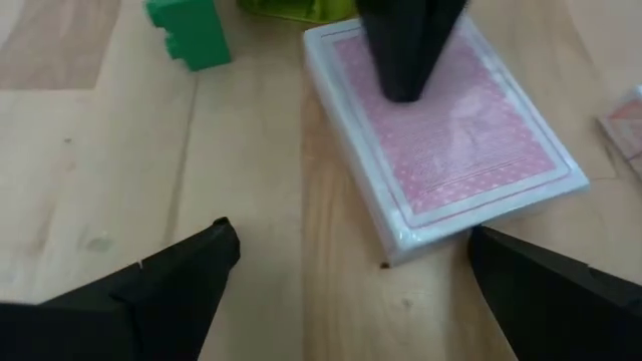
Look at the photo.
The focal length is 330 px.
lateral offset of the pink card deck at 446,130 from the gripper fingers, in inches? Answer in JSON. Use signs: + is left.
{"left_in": -1.2}

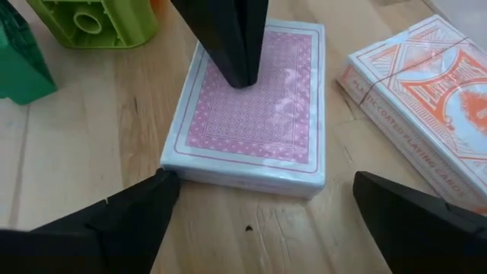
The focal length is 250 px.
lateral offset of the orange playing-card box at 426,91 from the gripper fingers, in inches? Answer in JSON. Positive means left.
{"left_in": -2.9}

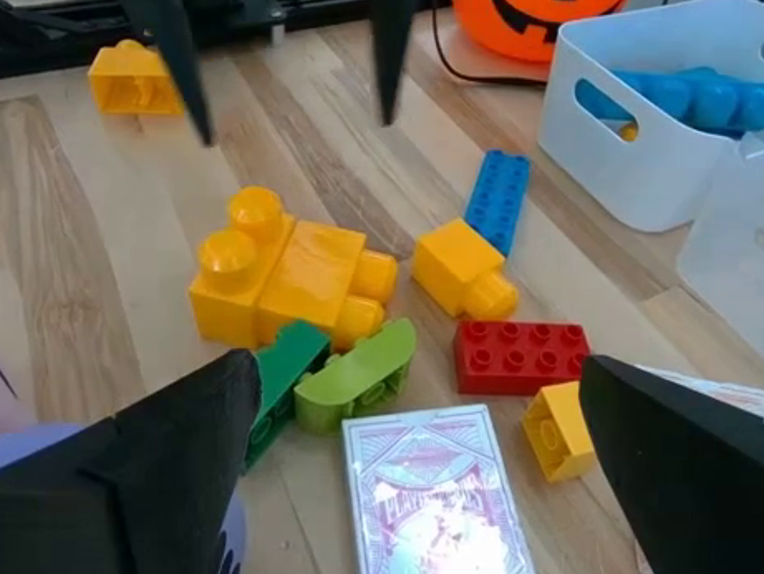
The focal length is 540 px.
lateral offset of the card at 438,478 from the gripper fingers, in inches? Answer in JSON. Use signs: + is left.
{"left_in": -0.7}

